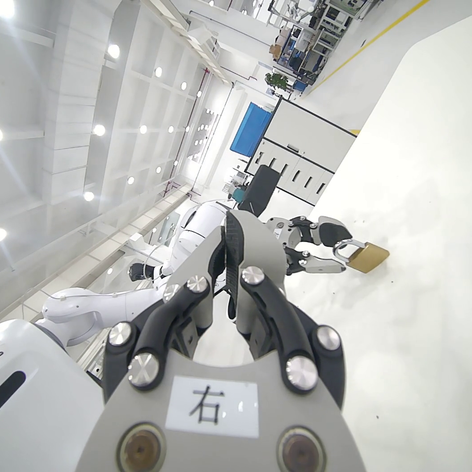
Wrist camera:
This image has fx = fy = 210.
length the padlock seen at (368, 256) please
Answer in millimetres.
around 63 mm

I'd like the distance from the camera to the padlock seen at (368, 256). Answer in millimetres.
around 283 mm

